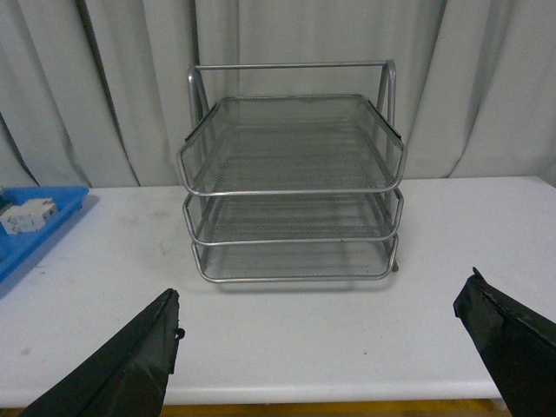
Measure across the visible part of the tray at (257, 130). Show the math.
True span ≈ 25.9 cm
Edge pixels: (182, 147), (402, 142)
Apparent span = √((402 - 182)² + (147 - 142)²) = 220 px
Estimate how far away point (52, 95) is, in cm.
62.2
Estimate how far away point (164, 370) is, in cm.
8.8
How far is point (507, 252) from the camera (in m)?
0.525
